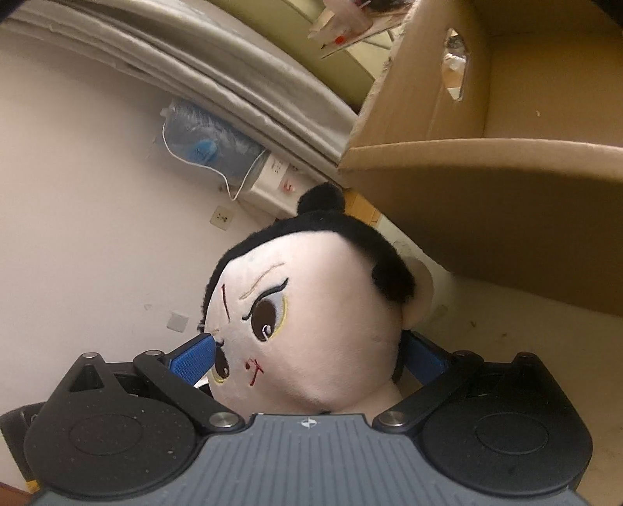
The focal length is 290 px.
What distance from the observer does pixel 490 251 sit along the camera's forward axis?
0.114 meters

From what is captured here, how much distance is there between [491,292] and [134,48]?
102.5 centimetres

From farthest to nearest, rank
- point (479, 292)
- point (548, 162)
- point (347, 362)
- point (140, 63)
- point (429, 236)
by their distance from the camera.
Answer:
1. point (140, 63)
2. point (479, 292)
3. point (429, 236)
4. point (347, 362)
5. point (548, 162)

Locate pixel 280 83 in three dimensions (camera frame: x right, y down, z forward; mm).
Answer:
(-98, -609, 832)

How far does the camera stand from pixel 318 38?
0.727 metres

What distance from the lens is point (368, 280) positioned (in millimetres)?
124

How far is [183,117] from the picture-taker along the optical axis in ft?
2.684

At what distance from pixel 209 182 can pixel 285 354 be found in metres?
1.180

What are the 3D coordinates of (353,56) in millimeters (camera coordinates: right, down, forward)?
(175, -852, 951)

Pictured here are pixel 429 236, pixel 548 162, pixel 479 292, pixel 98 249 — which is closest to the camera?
pixel 548 162

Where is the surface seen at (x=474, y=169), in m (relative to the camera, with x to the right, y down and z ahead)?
(0.044, -0.026, 0.066)

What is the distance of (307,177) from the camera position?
3.852ft

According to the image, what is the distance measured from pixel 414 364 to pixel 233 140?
101.3 centimetres

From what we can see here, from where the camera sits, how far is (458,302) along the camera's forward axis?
0.174m

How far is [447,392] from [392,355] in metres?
0.057

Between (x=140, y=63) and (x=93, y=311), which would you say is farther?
(x=93, y=311)

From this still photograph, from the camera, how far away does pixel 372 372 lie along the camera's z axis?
119mm

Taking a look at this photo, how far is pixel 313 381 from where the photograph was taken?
112mm

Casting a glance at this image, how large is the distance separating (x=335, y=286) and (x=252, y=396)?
0.060m

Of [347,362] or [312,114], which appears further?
[312,114]

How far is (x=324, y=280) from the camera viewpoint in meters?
0.121

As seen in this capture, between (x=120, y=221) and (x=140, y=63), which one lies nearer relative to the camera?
(x=140, y=63)
